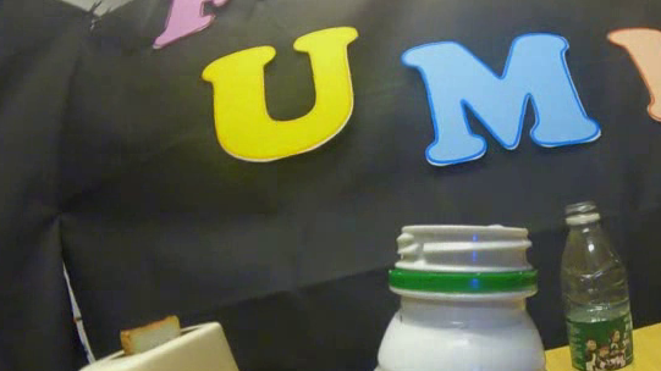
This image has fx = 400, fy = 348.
- Determine the distance from pixel x=580, y=345 to pixel x=232, y=315. Report lengths in cm. Tell me briefly.
- About 62.7 centimeters apart.
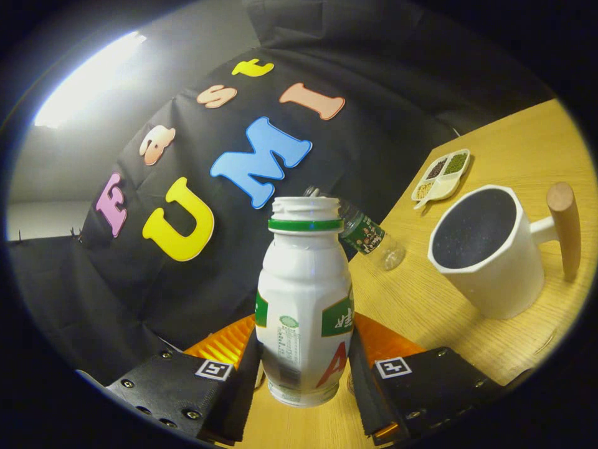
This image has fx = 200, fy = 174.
- Determine the distance from pixel x=294, y=212 to pixel x=450, y=180. Report lengths in cm. Tell me briefly.
- About 43.0 centimeters apart.
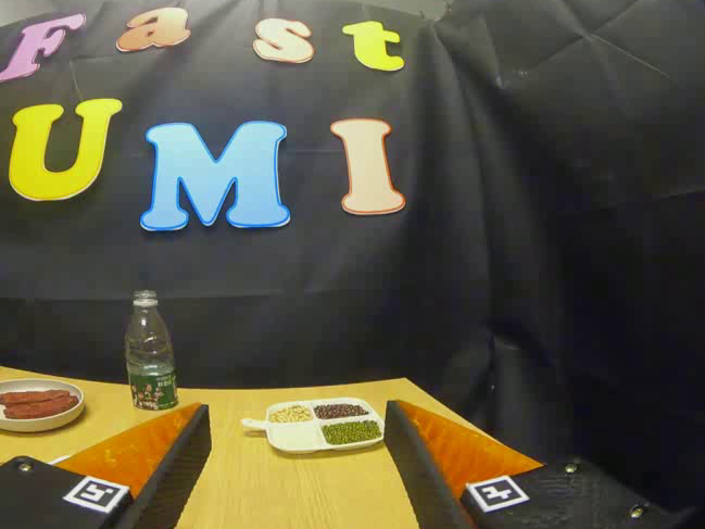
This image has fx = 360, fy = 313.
- Determine the distance from pixel x=79, y=243 to pixel x=237, y=168. Report lengths in cm. Tell me briefly.
- About 44.0 centimeters apart.
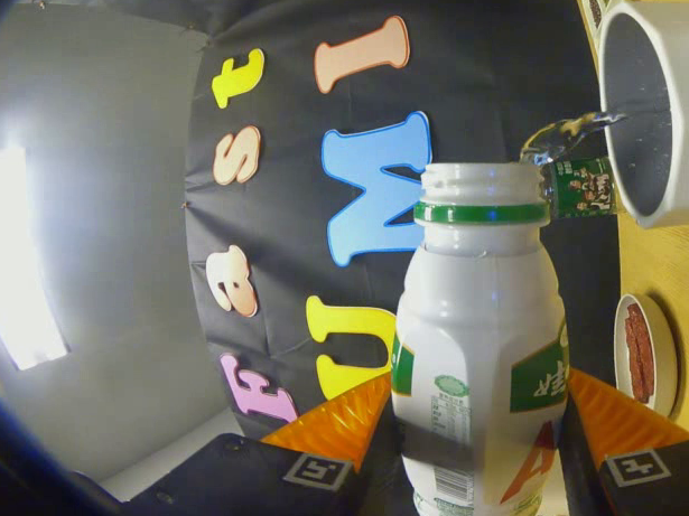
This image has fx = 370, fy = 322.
- Determine the distance from pixel x=176, y=297 to pixel x=253, y=421. Report lengths in cm. Tell me briefly.
- About 60.9 centimeters apart.
